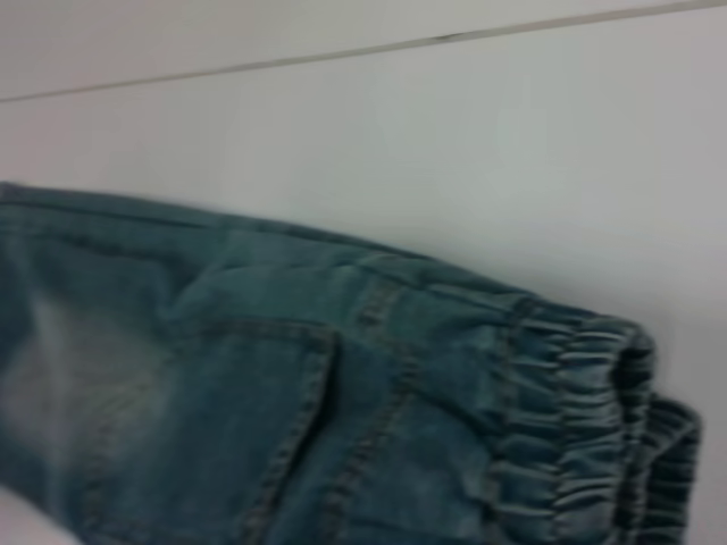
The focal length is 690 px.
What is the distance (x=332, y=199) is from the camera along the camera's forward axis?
0.38m

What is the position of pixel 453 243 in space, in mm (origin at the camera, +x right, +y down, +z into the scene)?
(40, -15, 335)

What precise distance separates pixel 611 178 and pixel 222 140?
0.787 ft

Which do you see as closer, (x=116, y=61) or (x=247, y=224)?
(x=247, y=224)

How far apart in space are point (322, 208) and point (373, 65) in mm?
91

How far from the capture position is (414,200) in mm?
354

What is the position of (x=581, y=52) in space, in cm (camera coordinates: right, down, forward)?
(10.2, -10.8, 33.9)

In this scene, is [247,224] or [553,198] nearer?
[553,198]

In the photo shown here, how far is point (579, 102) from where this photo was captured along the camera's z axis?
0.33 m

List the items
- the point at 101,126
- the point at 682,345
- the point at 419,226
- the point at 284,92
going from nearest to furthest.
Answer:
1. the point at 682,345
2. the point at 419,226
3. the point at 284,92
4. the point at 101,126

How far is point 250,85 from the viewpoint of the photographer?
0.44 meters

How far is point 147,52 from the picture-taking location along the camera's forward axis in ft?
1.64

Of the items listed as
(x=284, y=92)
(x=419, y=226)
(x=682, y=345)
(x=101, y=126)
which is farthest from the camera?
(x=101, y=126)

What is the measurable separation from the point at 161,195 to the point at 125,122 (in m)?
0.08

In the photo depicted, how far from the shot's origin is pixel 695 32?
1.036ft

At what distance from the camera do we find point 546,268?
0.31m

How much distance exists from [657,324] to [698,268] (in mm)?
28

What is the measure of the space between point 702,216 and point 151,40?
393 millimetres

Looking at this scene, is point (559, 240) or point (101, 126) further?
point (101, 126)

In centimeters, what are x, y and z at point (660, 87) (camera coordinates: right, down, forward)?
(13.1, -8.4, 31.4)

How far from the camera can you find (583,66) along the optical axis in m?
0.34

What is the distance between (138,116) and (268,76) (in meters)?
0.11

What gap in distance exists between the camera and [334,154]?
15.28 inches
